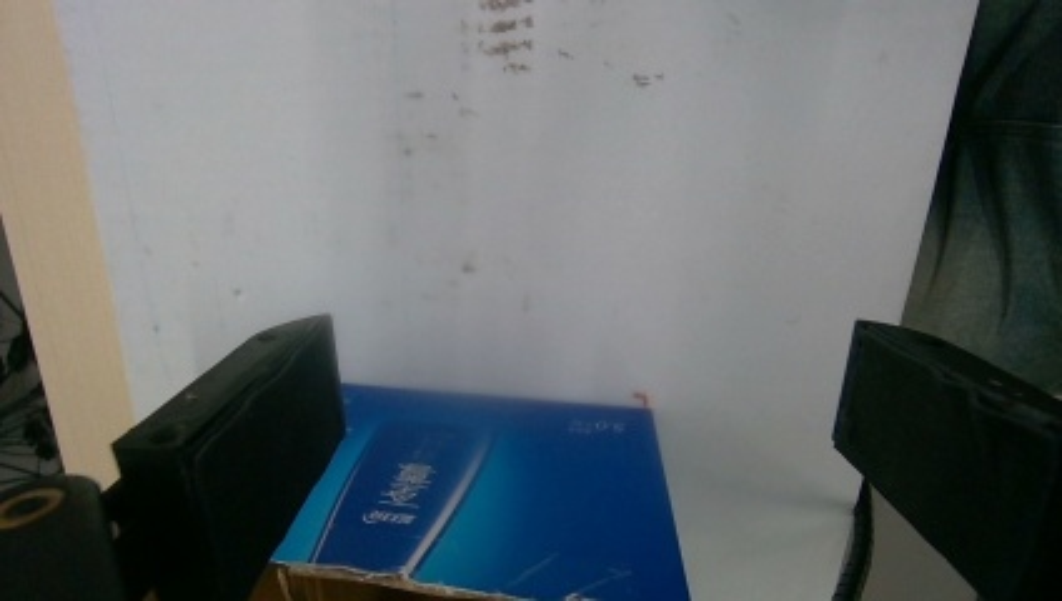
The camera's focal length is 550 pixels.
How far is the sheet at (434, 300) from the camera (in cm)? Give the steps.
True span ~ 49.7 cm
Edges: (116, 300), (902, 300)
Span in the image = 902 - 116 = 786 px
Distance from the camera = focal length * true span / span in the image = 550 * 49.7 / 786 = 34.8 cm
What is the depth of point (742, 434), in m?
0.35
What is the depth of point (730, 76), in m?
0.29
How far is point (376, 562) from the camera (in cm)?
21.1
